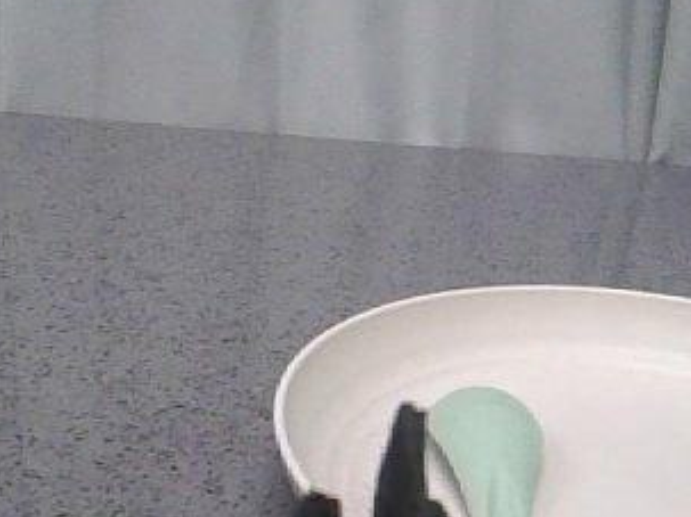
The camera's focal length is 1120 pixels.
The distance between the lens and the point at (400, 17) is 76.4 centimetres.
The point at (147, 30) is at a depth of 75.9 centimetres.
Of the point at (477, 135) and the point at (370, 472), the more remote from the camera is the point at (477, 135).
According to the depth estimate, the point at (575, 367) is 39.4 centimetres from the camera.
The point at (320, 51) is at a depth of 77.0 centimetres.
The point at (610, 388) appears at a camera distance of 38.5 centimetres.
